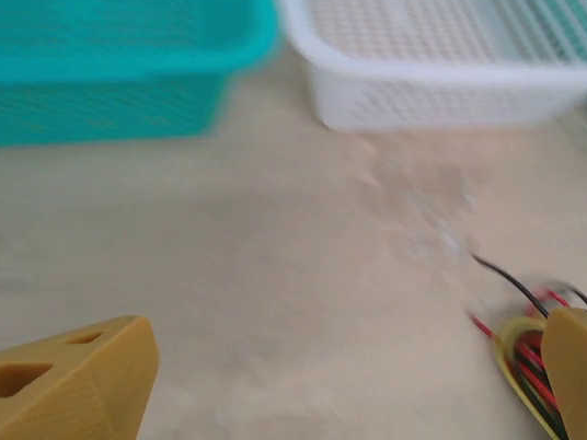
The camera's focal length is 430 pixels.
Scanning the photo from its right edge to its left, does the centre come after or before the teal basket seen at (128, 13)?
before
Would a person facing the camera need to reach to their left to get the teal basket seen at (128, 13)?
no
